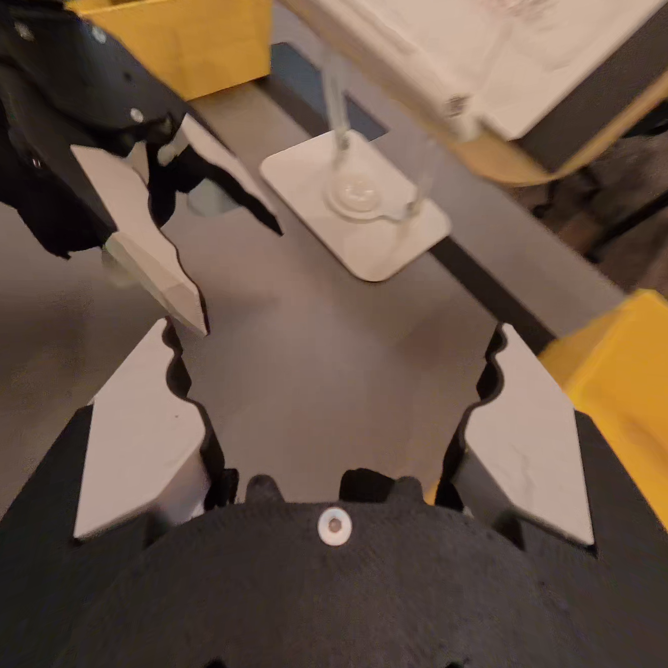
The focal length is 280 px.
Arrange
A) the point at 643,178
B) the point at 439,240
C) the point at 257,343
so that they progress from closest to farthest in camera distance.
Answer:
the point at 257,343 → the point at 439,240 → the point at 643,178

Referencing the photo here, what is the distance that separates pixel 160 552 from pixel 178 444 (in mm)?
25

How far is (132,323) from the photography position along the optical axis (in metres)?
0.271

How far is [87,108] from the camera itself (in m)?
0.134

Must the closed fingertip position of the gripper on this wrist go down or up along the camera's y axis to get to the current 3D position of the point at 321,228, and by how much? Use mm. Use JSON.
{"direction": "up", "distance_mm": 115}

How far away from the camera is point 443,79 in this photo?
0.580 ft

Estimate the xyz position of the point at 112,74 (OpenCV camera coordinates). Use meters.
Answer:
(-0.117, -0.137, 0.148)

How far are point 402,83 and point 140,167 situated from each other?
7.24 inches

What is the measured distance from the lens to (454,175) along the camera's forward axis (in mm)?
422

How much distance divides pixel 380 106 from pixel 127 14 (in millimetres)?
336

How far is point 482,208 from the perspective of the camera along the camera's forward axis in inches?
15.98

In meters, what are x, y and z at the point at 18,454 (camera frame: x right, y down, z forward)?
(-0.248, 0.095, 0.220)

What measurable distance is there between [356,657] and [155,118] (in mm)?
234

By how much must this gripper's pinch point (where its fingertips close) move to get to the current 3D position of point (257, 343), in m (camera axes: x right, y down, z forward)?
(-0.077, 0.024, 0.130)

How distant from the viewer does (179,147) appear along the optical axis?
187 millimetres

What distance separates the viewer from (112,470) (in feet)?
0.203

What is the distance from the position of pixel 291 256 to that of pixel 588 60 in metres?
0.264

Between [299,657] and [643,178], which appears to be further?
[643,178]

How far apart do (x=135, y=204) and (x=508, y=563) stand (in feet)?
0.631

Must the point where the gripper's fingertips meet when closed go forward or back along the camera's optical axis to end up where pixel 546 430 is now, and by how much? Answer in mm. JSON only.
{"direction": "back", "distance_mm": 81}

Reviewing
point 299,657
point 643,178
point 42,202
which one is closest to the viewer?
point 299,657

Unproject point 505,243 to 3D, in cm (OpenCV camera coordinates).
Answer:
(23.6, -12.4, 38.6)

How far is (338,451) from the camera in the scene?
0.257 meters

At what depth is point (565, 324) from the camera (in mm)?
351

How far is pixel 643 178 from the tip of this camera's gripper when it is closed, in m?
2.670

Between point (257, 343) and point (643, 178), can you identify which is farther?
point (643, 178)

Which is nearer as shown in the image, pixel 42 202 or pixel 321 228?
pixel 42 202
